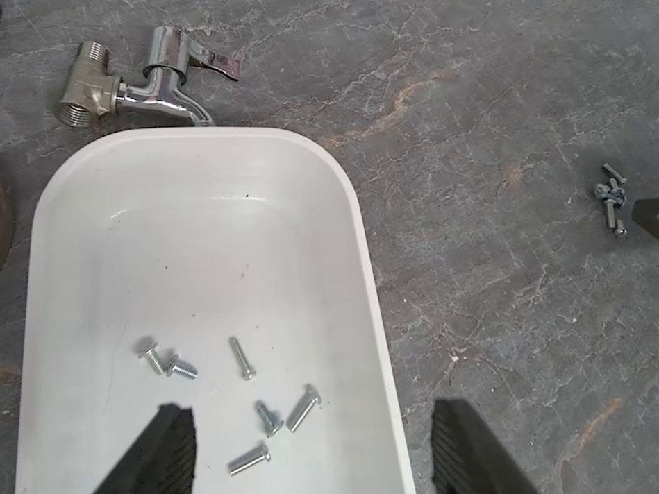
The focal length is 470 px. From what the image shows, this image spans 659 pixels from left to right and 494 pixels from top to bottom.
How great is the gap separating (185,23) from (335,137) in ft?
0.462

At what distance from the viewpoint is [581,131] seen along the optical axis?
1.423ft

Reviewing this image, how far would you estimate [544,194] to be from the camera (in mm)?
398

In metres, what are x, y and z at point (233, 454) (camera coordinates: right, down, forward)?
(-0.053, 0.102, 0.270)

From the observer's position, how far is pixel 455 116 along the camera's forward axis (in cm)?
39.0

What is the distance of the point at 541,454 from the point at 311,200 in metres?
0.216

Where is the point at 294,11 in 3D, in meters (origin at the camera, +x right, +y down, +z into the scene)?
(-0.030, -0.186, 0.364)

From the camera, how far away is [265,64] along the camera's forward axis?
1.123 feet

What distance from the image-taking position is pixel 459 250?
0.355m

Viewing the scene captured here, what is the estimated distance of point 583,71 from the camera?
1.507ft

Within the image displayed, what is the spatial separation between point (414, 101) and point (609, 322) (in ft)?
0.718

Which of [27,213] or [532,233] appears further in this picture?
[532,233]

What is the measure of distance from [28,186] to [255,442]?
193 mm

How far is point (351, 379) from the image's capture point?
275mm

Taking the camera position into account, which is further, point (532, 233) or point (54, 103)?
point (532, 233)

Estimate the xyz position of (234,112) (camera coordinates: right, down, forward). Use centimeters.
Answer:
(-6.9, -9.2, 32.3)

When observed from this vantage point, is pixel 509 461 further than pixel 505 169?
No

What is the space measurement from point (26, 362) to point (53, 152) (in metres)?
0.138

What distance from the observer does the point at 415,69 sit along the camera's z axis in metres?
0.390

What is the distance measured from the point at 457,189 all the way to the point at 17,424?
31.5cm

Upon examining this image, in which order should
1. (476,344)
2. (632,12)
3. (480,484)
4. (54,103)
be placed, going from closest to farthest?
1. (480,484)
2. (54,103)
3. (476,344)
4. (632,12)

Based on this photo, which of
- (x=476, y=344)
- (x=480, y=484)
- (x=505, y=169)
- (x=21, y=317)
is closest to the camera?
(x=480, y=484)

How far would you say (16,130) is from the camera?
0.272 m
